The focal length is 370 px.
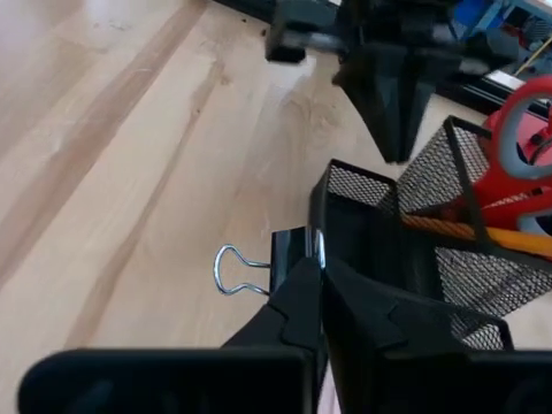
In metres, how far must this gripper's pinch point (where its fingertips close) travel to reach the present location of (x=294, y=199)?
0.18

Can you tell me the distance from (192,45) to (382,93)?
0.21 meters

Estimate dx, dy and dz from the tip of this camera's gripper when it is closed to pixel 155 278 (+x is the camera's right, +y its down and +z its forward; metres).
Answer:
(-0.080, 0.021, 0.101)

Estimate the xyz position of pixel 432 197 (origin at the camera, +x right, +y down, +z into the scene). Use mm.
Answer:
(99, -6, 232)

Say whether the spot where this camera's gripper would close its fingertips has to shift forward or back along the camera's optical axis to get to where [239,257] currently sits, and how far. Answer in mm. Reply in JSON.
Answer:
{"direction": "forward", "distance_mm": 118}

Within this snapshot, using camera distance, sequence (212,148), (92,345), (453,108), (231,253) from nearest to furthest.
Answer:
(92,345), (231,253), (212,148), (453,108)

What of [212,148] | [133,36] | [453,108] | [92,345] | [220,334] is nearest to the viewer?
[92,345]

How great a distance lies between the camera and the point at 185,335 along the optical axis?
196mm

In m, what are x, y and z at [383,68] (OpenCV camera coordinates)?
(0.074, -0.095, 0.255)

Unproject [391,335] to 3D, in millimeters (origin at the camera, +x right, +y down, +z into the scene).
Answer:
(19, 21, 60)

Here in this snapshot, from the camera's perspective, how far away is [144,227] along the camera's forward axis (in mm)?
227

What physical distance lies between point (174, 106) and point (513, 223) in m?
0.25

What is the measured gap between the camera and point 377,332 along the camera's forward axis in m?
0.06

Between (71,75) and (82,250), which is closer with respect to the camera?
(82,250)

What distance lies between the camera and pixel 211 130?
0.30 m

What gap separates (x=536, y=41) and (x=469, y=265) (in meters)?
3.75

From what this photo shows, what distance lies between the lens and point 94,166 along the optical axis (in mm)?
243

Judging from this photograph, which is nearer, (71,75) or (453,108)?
(71,75)

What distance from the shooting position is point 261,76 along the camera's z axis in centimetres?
37.3

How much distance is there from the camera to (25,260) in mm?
193

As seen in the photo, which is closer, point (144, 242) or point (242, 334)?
point (242, 334)

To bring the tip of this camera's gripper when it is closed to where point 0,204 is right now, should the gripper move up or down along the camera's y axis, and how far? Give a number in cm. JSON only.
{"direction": "up", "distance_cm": 2.1}

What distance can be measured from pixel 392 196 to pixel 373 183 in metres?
0.02

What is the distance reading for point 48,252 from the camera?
19.9 cm

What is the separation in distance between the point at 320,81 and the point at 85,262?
0.31m

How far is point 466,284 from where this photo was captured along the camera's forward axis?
0.21 metres

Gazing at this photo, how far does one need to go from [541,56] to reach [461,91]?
11.012 ft
